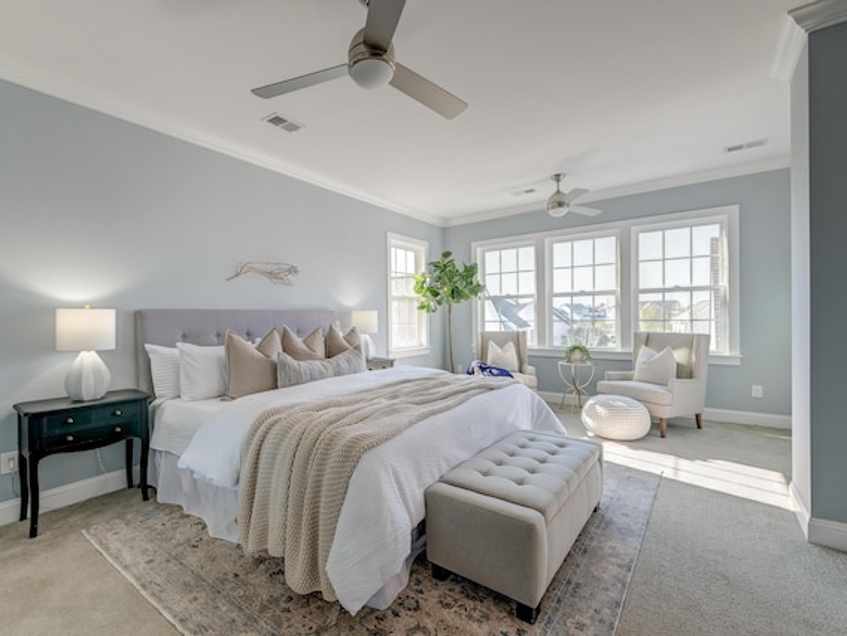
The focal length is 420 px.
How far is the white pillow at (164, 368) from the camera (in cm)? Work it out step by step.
Opposite edges: (160, 345), (168, 399)
Real size ≈ 40.0 cm
Size in pixels = √((168 - 160)² + (399 - 345)²) = 55 px
Distance = focal length · real size / size in pixels = 420 · 40.0 / 55 = 305.5 cm
